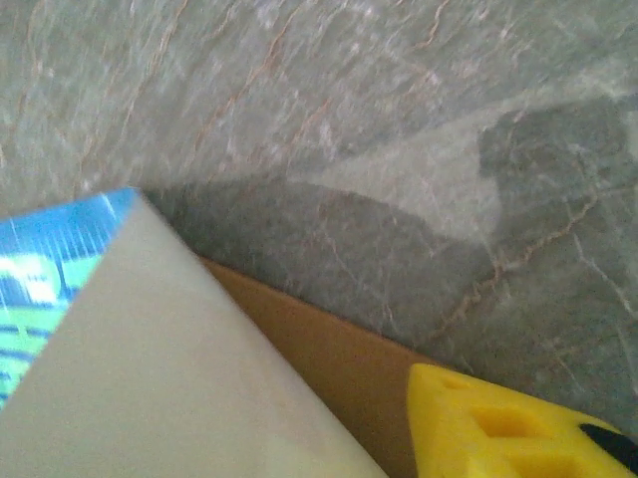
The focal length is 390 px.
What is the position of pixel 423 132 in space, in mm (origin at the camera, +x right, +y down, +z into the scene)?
(24, -24, 92)

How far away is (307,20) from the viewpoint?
0.10 metres

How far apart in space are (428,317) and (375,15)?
0.246 feet

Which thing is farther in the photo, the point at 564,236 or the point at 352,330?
the point at 352,330

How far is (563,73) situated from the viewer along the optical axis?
7.7 centimetres

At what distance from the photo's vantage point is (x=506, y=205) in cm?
8.6

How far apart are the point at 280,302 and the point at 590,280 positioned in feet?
0.26

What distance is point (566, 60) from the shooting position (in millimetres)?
77

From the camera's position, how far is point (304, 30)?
101mm

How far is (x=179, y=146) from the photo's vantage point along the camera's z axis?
128mm

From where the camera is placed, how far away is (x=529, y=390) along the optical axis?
90 mm

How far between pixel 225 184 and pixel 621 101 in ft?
0.33

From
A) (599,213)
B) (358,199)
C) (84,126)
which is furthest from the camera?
(84,126)

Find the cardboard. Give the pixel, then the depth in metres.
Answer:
(329, 358), 0.113 metres

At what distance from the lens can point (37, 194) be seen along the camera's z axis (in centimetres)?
17.3

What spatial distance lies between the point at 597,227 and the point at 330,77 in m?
0.07

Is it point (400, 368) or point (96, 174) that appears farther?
point (96, 174)

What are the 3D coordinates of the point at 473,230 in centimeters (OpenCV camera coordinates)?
(3.5, -0.1, 9.0)
